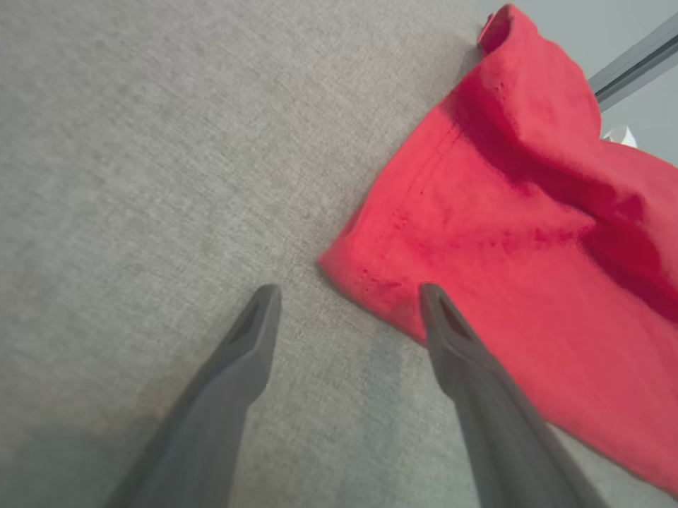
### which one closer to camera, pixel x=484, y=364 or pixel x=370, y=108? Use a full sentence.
Measured from the camera, the closer of pixel x=484, y=364 and pixel x=370, y=108 is pixel x=484, y=364.

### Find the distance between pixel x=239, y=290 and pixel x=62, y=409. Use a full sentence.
The real-world distance between pixel x=239, y=290 and pixel x=62, y=409 is approximately 1.8 in.

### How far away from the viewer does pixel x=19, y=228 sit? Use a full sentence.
Pixel x=19, y=228 lies at roughly 3.2 in from the camera.

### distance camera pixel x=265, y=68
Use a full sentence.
In camera coordinates, pixel x=265, y=68 has a depth of 5.1 in.

